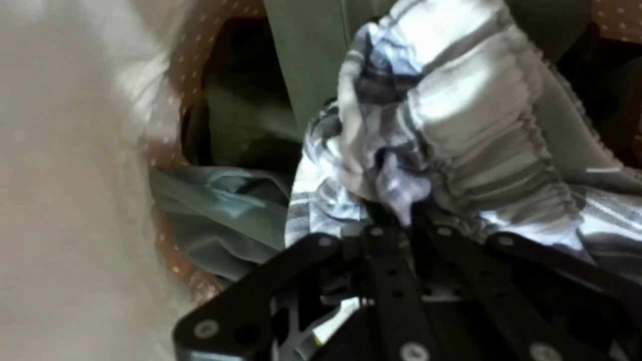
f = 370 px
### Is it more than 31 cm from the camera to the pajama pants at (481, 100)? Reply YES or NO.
NO.

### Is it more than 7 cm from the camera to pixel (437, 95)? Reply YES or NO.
YES.

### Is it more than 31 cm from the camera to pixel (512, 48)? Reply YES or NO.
NO.

